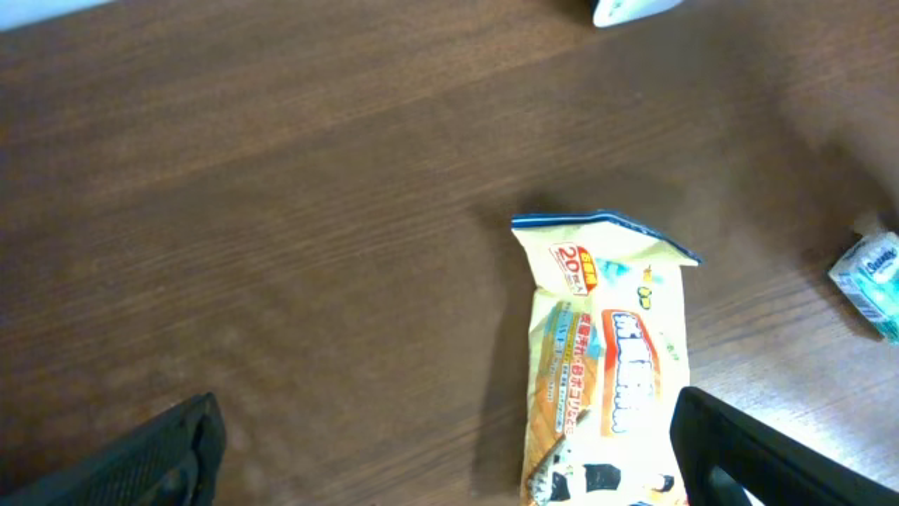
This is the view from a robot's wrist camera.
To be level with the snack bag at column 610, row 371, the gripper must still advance 160 millimetres.
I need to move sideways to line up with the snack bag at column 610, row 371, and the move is 103 millimetres to the right.
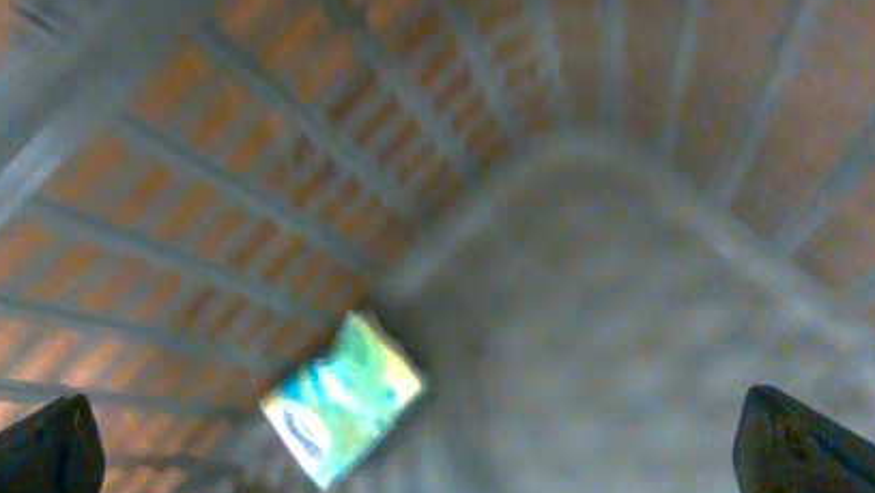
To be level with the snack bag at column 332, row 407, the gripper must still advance 240 millimetres.
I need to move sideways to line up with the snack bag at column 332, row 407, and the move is 55 millimetres to the left.
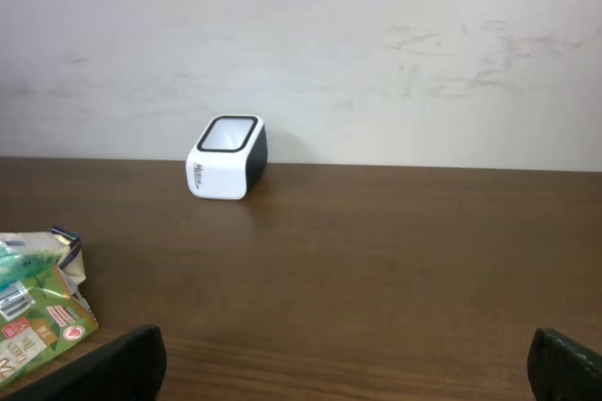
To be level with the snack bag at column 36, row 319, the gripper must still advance 155 millimetres.
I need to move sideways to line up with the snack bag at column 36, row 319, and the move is 243 millimetres to the left.
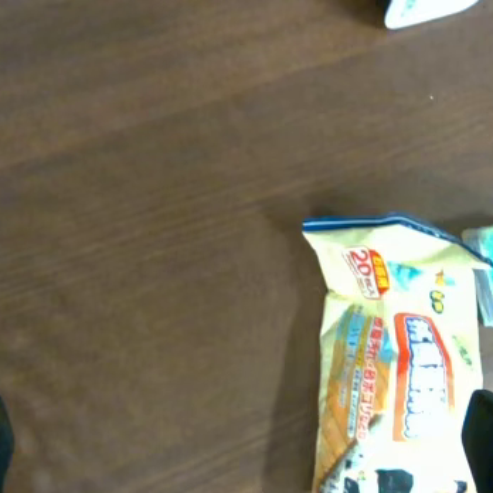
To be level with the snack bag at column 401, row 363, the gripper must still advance 165 millimetres.
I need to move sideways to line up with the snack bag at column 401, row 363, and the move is 103 millimetres to the right.
